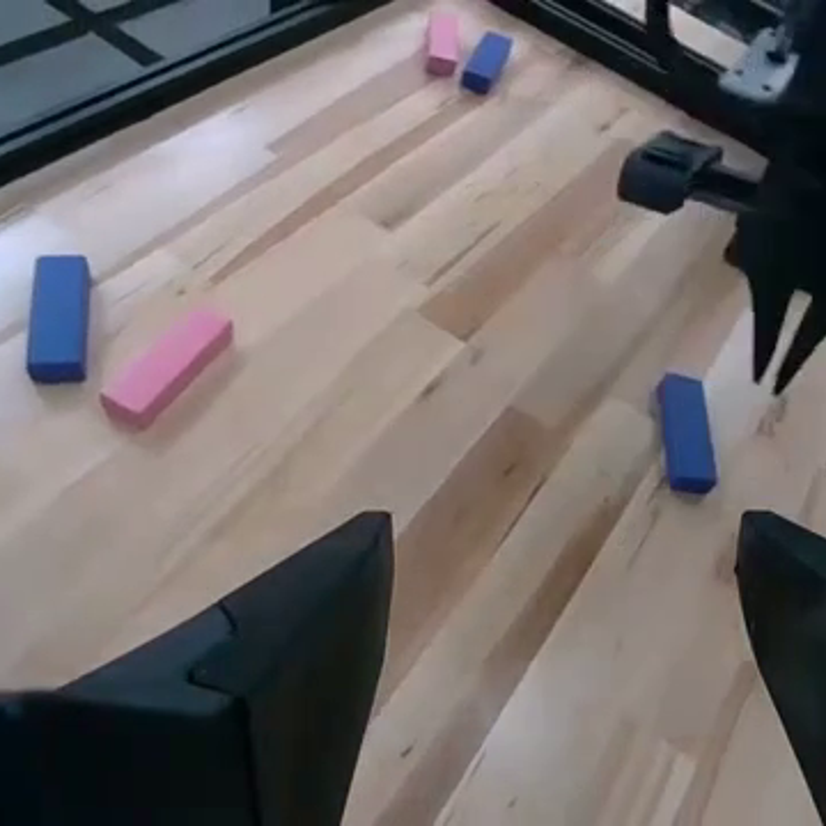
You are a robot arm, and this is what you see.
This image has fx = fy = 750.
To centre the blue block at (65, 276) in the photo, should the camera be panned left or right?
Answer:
left
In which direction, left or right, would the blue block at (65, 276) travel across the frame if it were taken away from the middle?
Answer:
left
